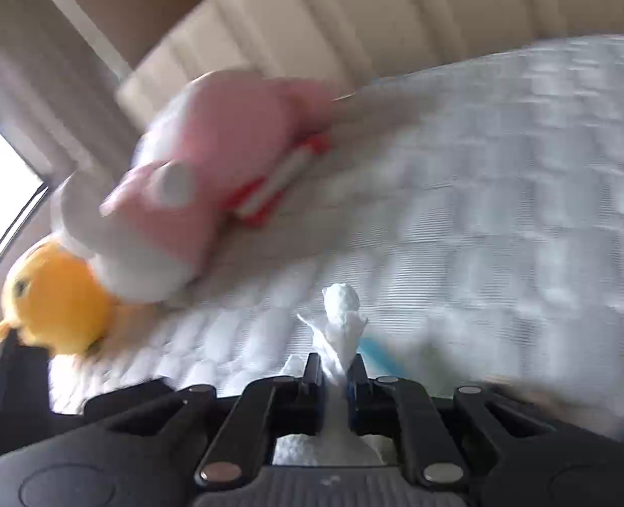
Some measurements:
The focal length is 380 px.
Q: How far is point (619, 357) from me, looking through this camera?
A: 6.5 in
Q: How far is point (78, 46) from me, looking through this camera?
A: 53.8 in
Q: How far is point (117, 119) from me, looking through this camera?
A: 62.9 in
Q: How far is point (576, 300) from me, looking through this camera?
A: 8.1 in
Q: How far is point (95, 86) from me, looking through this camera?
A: 58.4 in
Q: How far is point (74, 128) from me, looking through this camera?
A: 56.3 in
